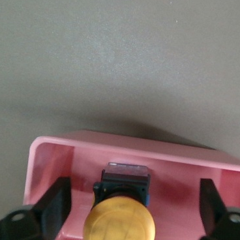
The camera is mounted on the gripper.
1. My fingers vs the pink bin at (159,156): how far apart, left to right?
Right 0.5 in.
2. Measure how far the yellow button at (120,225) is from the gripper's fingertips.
1.4 in.
